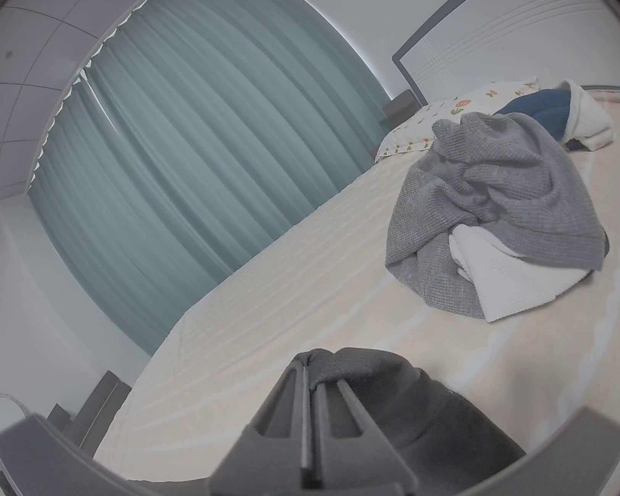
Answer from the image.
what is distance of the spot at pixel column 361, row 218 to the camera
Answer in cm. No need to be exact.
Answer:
51 centimeters
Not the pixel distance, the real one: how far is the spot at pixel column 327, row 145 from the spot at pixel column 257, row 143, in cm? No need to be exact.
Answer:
45 centimeters
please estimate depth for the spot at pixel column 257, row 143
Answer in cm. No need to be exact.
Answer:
119 centimeters
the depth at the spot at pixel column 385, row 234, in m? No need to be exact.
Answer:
0.36 meters
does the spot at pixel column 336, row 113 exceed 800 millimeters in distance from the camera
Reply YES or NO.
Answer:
YES
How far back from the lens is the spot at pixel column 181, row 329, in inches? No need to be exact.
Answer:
33 inches
